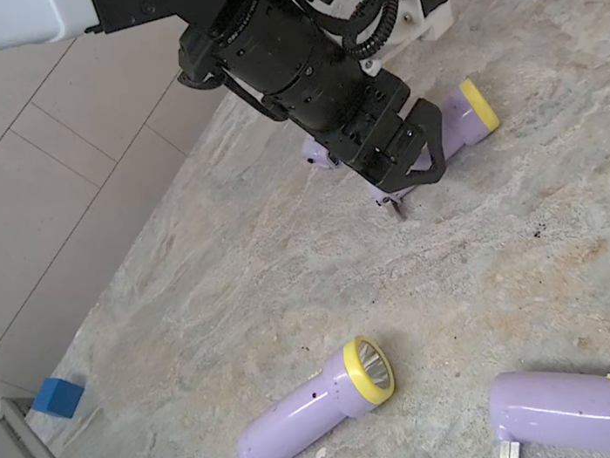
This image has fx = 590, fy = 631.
d_depth(the spot at (3, 309), the spot at (445, 345)) - 38 cm
d_depth(the spot at (462, 267), the spot at (70, 12)) - 14 cm
the spot at (169, 227) range from camera - 76 cm
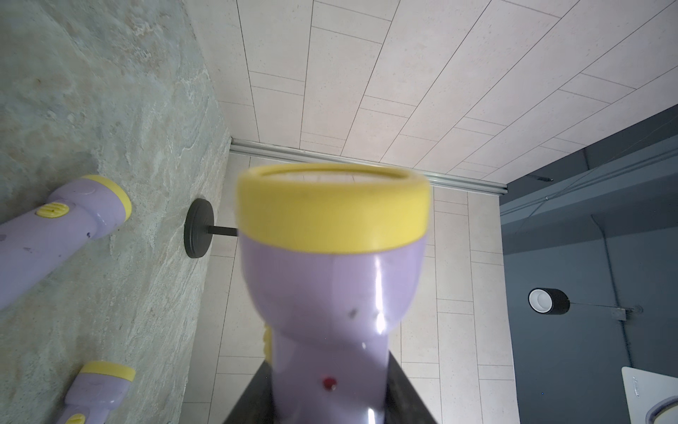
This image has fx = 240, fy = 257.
d_depth(the spot at (419, 325), the spot at (238, 335)) - 9 cm
the spot at (265, 146) range from camera - 70 cm
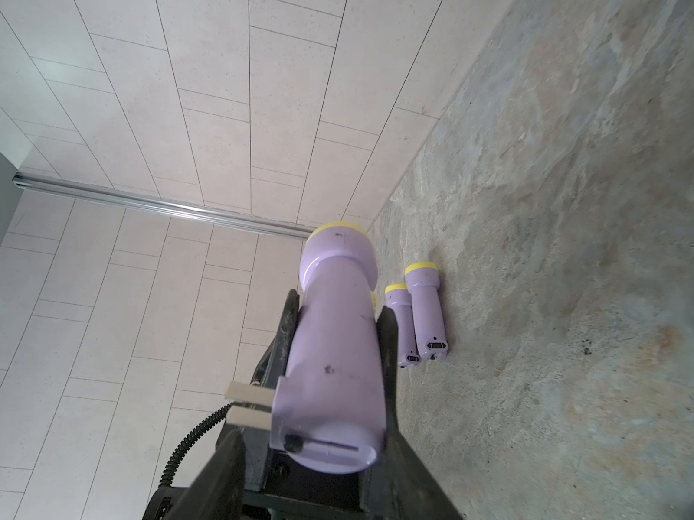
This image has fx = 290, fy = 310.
d_depth(the spot at (476, 303), the spot at (345, 252)) - 19 cm
the spot at (502, 463) range from camera - 29 cm
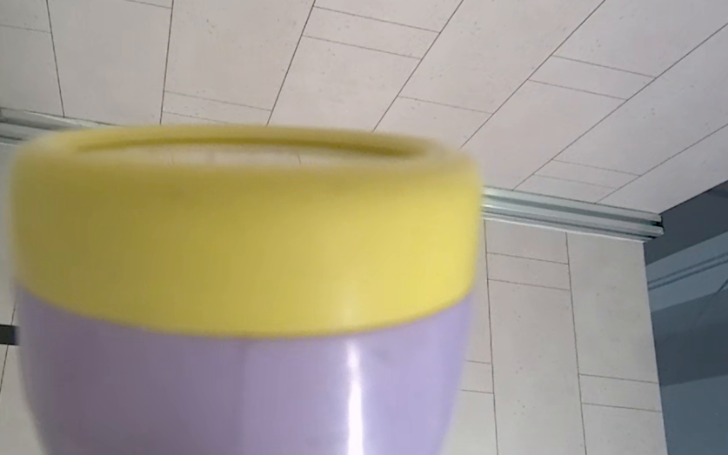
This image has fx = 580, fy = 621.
d_depth(the spot at (642, 167), the spot at (26, 331)) - 79 cm
the spot at (532, 74) range from camera - 67 cm
